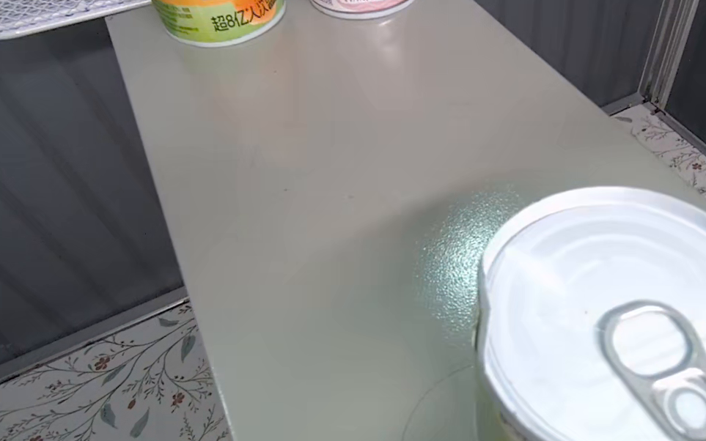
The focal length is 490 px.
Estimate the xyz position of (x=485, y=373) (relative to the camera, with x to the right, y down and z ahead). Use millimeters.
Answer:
(29, 31, 102)

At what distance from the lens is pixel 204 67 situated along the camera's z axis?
322mm

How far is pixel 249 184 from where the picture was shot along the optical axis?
25.0cm

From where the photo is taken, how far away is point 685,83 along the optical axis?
2.459 feet

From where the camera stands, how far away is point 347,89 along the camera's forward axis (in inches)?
11.30

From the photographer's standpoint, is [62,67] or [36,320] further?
[36,320]

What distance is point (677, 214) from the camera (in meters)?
0.115

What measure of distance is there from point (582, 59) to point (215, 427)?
2.242 ft

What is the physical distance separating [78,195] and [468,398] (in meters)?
0.550

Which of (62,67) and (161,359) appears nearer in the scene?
(62,67)

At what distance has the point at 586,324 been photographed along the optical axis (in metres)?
0.103

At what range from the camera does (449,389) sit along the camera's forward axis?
163mm

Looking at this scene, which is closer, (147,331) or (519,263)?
(519,263)

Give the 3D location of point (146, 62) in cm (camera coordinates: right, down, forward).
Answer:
(-11.2, -8.2, 33.3)

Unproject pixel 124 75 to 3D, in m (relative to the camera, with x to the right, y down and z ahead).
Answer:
(-0.122, -0.073, 0.329)

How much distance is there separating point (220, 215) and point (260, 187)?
21mm

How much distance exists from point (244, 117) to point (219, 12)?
0.072m

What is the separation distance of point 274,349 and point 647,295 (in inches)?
5.19

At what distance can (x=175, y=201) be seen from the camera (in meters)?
0.252

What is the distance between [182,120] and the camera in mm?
292

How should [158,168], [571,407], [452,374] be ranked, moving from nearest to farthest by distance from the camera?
[571,407] < [452,374] < [158,168]

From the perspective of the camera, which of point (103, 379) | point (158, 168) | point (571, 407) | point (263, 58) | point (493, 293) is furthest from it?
point (103, 379)

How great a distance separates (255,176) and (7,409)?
540mm
